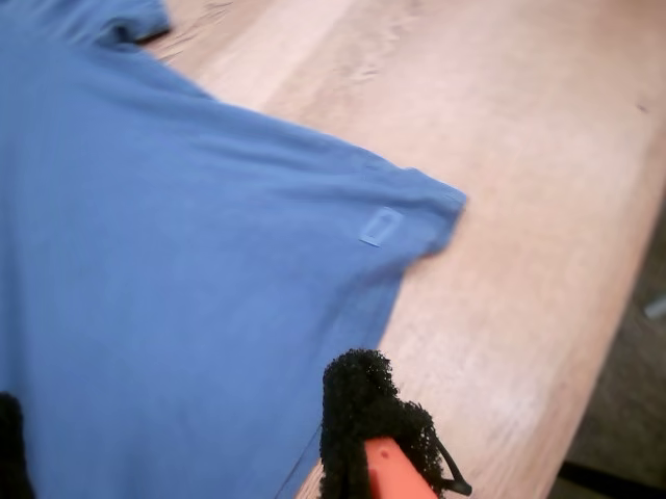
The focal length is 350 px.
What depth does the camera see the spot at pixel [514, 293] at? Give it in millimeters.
Somewhere near 242 millimeters.
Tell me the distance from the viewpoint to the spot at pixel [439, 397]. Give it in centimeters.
Roughly 22.0 centimeters.
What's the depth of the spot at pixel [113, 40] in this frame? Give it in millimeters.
About 341 millimeters from the camera.
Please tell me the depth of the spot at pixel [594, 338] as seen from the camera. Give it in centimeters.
I'd say 22.8 centimeters.
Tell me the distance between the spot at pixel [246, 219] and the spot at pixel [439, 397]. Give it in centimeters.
17.8 centimeters or so.
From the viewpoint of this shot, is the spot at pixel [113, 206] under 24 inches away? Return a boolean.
true
